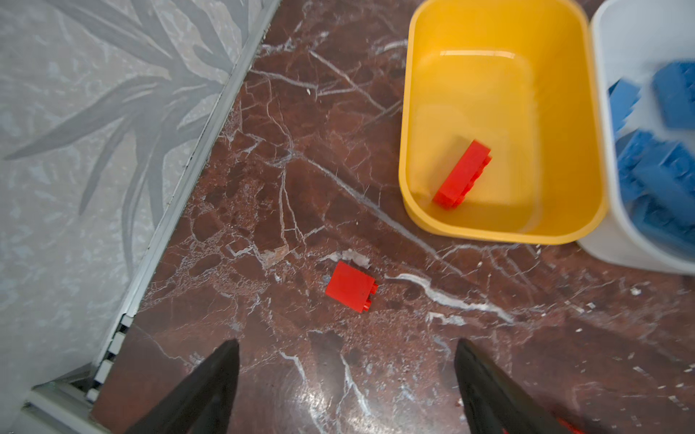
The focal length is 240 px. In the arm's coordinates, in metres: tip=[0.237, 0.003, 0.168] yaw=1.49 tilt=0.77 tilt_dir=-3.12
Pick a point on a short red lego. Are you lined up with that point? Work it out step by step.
Short red lego: at (351, 288)
Going straight down, the gripper lands at: (359, 318)
Offset right in the image ≈ -0.005 m
Offset up in the image ≈ 0.028 m
Image right, in the arm's axes = (cos(yaw), sin(yaw)) = (cos(1.49), sin(1.49)) = (0.081, 0.997)
Image up, in the arm's axes = (-sin(yaw), cos(yaw)) = (-0.997, 0.081)
Move = offset right · image right + offset up · image up = -0.005 · (0.081, 0.997) + 0.028 · (-0.997, 0.081) = (-0.028, -0.003) m
New position = tip + move = (0.237, 0.003) + (-0.028, -0.003) = (0.209, 0.000) m
Length of the move = √((-0.028)² + (-0.003)²) = 0.028 m
Lined up (within 0.02 m)? 0.028 ≥ 0.02, so no
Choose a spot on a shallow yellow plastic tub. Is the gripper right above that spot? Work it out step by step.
Shallow yellow plastic tub: at (500, 85)
Going straight down, the gripper lands at: (359, 318)
Offset right in the image ≈ 0.174 m
Offset up in the image ≈ 0.245 m
Image right, in the arm's axes = (cos(yaw), sin(yaw)) = (cos(1.49), sin(1.49)) = (0.081, 0.997)
Image up, in the arm's axes = (-sin(yaw), cos(yaw)) = (-0.997, 0.081)
Move = offset right · image right + offset up · image up = 0.174 · (0.081, 0.997) + 0.245 · (-0.997, 0.081) = (-0.230, 0.193) m
New position = tip + move = (0.237, 0.003) + (-0.230, 0.193) = (0.007, 0.196) m
Length of the move = √((-0.230)² + 0.193²) = 0.300 m
Lined up (within 0.02 m)? 0.300 ≥ 0.02, so no
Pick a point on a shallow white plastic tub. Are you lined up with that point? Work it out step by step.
Shallow white plastic tub: at (633, 58)
Going straight down, the gripper lands at: (359, 318)
Offset right in the image ≈ 0.313 m
Offset up in the image ≈ 0.257 m
Image right, in the arm's axes = (cos(yaw), sin(yaw)) = (cos(1.49), sin(1.49)) = (0.081, 0.997)
Image up, in the arm's axes = (-sin(yaw), cos(yaw)) = (-0.997, 0.081)
Move = offset right · image right + offset up · image up = 0.313 · (0.081, 0.997) + 0.257 · (-0.997, 0.081) = (-0.231, 0.333) m
New position = tip + move = (0.237, 0.003) + (-0.231, 0.333) = (0.006, 0.336) m
Length of the move = √((-0.231)² + 0.333²) = 0.405 m
Lined up (within 0.02 m)? 0.405 ≥ 0.02, so no
